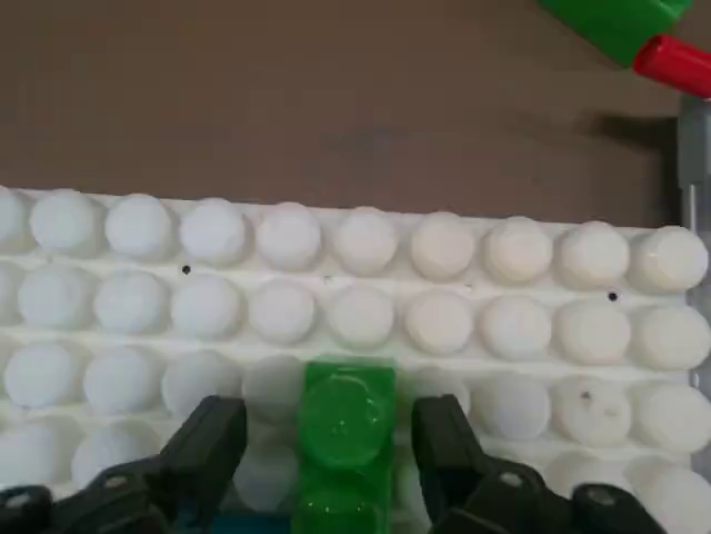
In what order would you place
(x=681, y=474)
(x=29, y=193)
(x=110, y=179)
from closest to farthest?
1. (x=681, y=474)
2. (x=29, y=193)
3. (x=110, y=179)

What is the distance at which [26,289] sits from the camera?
174mm

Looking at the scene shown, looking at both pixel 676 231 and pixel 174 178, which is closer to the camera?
pixel 676 231

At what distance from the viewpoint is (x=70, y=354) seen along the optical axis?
0.173m

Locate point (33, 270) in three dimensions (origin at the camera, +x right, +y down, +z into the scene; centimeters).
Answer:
(-13.4, 0.0, 17.5)

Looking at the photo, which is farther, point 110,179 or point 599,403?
point 110,179

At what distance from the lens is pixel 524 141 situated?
0.219 meters

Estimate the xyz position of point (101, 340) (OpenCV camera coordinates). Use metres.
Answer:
(-0.108, 0.029, 0.179)

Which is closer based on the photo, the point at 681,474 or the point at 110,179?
the point at 681,474

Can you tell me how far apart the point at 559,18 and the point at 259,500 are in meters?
0.272

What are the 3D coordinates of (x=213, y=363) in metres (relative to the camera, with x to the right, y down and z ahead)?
(-0.057, 0.036, 0.170)

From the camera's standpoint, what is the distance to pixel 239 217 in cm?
17.7

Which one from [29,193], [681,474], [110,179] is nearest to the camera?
[681,474]

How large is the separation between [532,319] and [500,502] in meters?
0.097

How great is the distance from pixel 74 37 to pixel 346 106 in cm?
15.0

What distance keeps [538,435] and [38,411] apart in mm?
199

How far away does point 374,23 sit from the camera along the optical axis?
227 mm

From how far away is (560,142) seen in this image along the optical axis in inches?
8.60

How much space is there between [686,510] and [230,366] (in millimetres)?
182

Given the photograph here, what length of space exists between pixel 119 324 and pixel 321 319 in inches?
3.21

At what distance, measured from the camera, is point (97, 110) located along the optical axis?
0.222m

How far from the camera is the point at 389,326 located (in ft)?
0.560

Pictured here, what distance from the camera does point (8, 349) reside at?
17.7 centimetres
